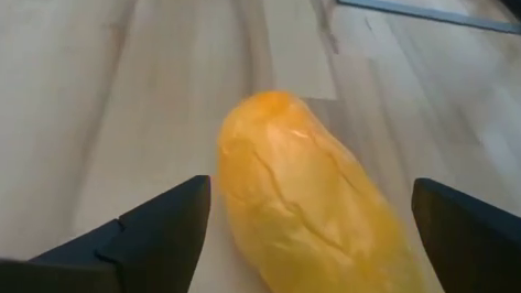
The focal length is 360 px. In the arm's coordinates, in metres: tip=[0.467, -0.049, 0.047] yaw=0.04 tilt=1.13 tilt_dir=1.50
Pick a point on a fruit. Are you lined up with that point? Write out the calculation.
Fruit: at (310, 226)
Going straight down, the gripper lands at: (308, 210)
Gap right in the picture ≈ 0.002 m
Gap up in the picture ≈ -0.004 m
Picture right, in the arm's axes = (cos(yaw), sin(yaw)) = (cos(0.04), sin(0.04)) = (0.999, 0.040)
Picture up, in the arm's axes = (-sin(yaw), cos(yaw)) = (-0.040, 0.999)
Move = gap right × picture right + gap up × picture up = 0.002 × (0.999, 0.040) + (-0.004) × (-0.040, 0.999) = (0.002, -0.004) m
Target = tip + move = (0.467, -0.049) + (0.002, -0.004) = (0.469, -0.053) m
Distance to move = √(0.002² + (-0.004)²) = 0.004 m
Lined up (within 0.02 m)? 0.004 < 0.02, so yes
